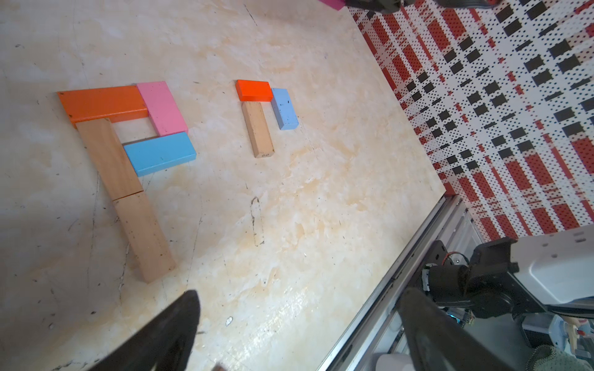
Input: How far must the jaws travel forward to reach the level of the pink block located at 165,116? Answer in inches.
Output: 6.7 in forward.
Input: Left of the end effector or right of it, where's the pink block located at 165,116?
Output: Left for the pink block located at 165,116.
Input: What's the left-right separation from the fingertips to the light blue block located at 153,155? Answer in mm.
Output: 148 mm left, approximately.
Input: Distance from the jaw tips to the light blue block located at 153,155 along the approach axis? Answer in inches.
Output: About 5.4 in.
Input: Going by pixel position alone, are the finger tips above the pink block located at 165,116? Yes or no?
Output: No.
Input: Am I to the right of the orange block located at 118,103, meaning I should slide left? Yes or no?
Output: yes
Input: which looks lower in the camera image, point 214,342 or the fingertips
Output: In the camera image, point 214,342 appears lower than the fingertips.
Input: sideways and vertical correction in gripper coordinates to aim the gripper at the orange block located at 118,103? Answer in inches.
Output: Move the gripper 7.1 in left and 2.4 in up.
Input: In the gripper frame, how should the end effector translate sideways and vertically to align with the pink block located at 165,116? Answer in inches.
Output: The in-plane displacement from the gripper axis to the pink block located at 165,116 amounts to 5.8 in left and 1.8 in up.
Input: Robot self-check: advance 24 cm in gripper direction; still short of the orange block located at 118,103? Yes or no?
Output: no
